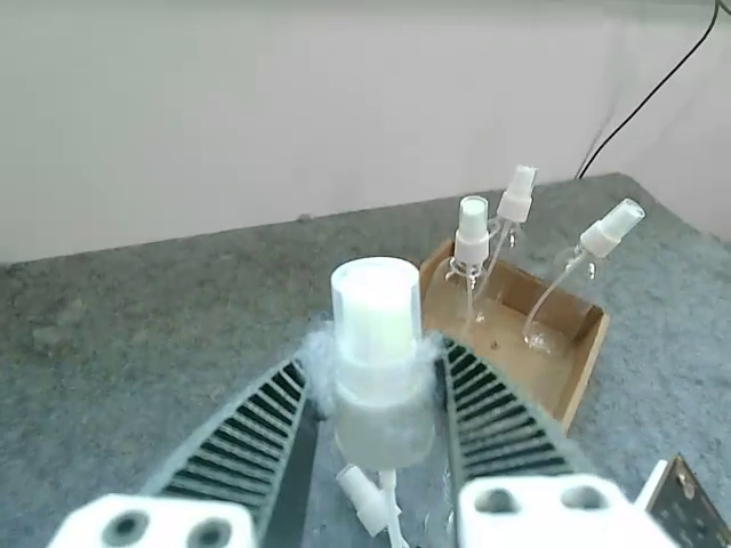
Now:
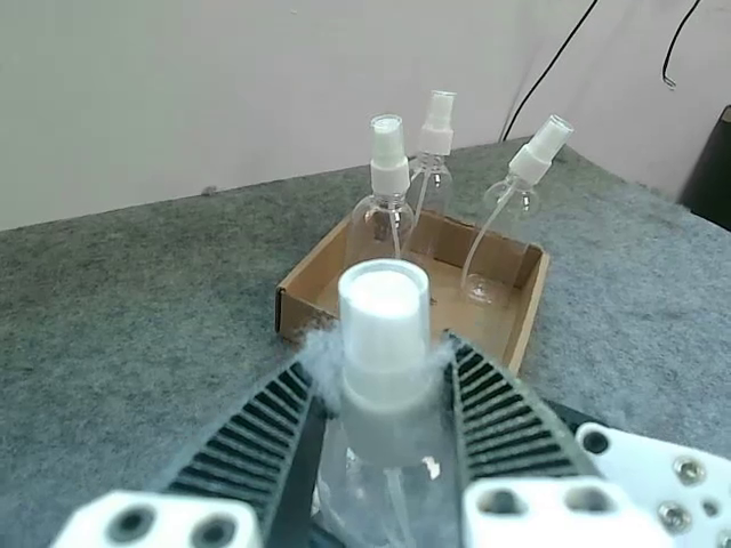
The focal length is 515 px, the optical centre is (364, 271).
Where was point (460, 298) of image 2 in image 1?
[522, 344]
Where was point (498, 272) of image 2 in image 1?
[560, 323]
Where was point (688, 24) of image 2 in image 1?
out of view
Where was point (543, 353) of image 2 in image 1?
[593, 408]
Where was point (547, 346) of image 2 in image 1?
[598, 402]
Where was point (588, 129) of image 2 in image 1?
[669, 169]
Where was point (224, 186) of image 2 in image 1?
[317, 214]
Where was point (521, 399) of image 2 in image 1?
on the gripper
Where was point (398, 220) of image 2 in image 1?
[473, 283]
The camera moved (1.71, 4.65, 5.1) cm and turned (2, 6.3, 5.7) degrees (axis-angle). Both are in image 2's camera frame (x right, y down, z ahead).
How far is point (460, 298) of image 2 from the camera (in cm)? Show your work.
In image 1: (522, 344)
Lens distortion: small
With the camera's turn undone = (522, 344) rotated by (-2, -6.3, -5.7) degrees = (470, 347)
Shift in y = 347 - 298 = 49 px
Pixels from centre = 347 - 271 = 76 px
Depth = (focal length * move down - pixels from centre * move ahead) / shift = (515 * 4.65 - 76 * 5.1) / 49 = (2394.75 - 387.6) / 49 = 2007.15 / 49 = 41.0 cm
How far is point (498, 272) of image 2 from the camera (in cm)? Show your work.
In image 1: (560, 323)
Lens distortion: small
With the camera's turn undone = (560, 323) rotated by (-2, -6.3, -5.7) degrees = (503, 323)
Shift in y = 323 - 272 = 51 px
Pixels from centre = 323 - 271 = 52 px
Depth = (focal length * move down - pixels from centre * move ahead) / shift = (515 * 4.65 - 52 * 5.1) / 51 = (2394.75 - 265.2) / 51 = 2129.55 / 51 = 41.8 cm
